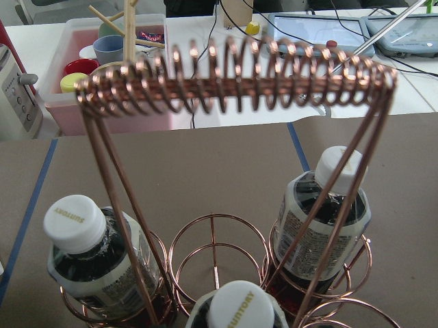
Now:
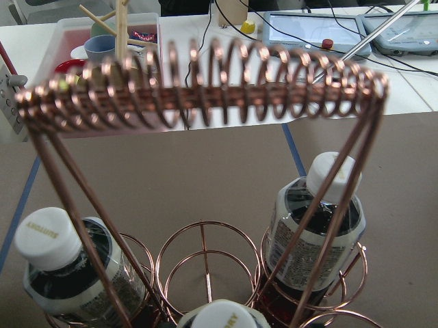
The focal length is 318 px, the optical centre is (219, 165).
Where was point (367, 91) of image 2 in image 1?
[378, 82]
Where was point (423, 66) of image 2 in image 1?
[425, 68]
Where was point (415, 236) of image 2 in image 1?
[417, 232]
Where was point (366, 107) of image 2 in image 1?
[377, 97]
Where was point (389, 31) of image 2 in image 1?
[392, 33]
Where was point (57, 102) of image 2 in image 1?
[113, 89]
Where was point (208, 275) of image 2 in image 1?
[216, 268]
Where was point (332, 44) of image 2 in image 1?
[336, 45]
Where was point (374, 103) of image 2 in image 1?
[384, 93]
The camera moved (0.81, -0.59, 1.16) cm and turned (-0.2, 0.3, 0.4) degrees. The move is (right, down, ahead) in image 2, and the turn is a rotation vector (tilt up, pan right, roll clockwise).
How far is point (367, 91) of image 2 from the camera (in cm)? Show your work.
In image 1: (378, 82)
Lens distortion: small
With the camera's turn undone = (378, 82) rotated by (0.2, -0.3, -0.4) degrees = (375, 80)
Parallax in y = 80 - 91 = -11 px
Pixels from centre = 80 - 165 = -85 px
Depth = (focal length * move down - pixels from centre * move ahead) / parallax = (318 * (-0.59) - (-85) * 1.16) / (-11) = (-187.62 - (-98.6)) / (-11) = -89.02 / (-11) = 8.1 cm
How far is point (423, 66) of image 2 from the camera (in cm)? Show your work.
In image 1: (425, 68)
Lens distortion: small
With the camera's turn undone = (425, 68) rotated by (0.2, -0.3, -0.4) degrees = (422, 66)
Parallax in x = 422 - 423 = -1 px, too small to triangulate
Depth: about 86.0 cm
